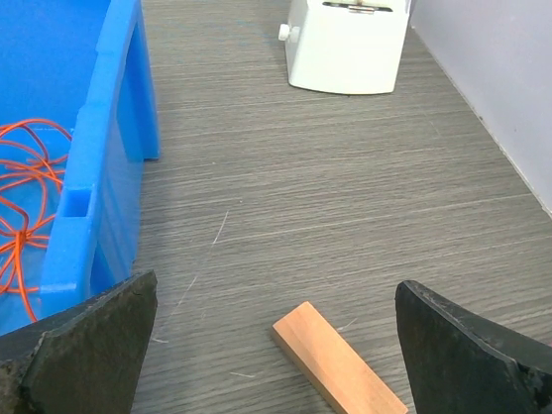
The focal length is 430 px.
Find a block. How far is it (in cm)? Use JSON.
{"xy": [365, 403], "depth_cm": 20.6}
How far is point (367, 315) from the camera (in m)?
0.248
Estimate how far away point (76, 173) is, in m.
0.140
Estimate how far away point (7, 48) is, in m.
0.248
